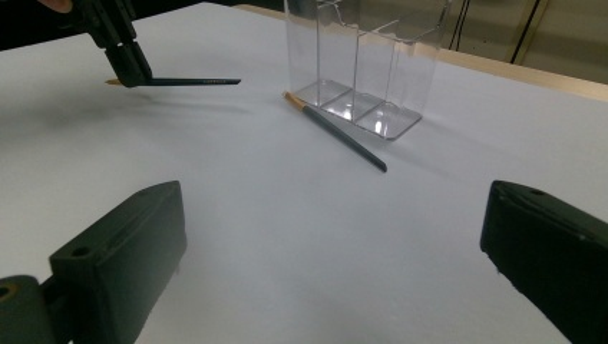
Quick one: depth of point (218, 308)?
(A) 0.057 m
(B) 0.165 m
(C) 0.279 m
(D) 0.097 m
(B) 0.165 m

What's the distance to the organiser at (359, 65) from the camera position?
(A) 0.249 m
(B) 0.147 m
(A) 0.249 m

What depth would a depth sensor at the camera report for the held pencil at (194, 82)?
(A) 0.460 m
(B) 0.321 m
(B) 0.321 m

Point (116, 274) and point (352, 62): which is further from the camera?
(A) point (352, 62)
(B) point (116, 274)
(A) point (352, 62)

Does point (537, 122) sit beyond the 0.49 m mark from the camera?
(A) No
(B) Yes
(A) No

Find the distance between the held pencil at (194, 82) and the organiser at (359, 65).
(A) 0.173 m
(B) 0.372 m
(A) 0.173 m

